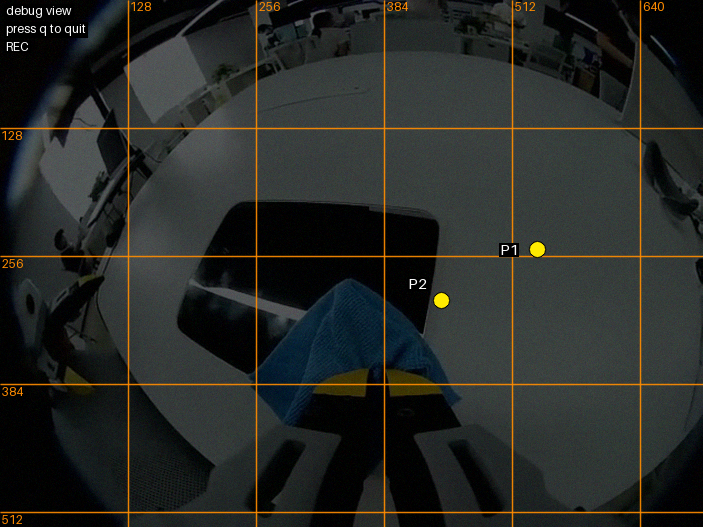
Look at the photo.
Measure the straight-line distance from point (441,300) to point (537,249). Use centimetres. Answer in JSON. {"answer_cm": 9.8}
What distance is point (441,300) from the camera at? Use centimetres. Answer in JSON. {"answer_cm": 14.8}
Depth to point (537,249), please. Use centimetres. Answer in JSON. {"answer_cm": 15.2}
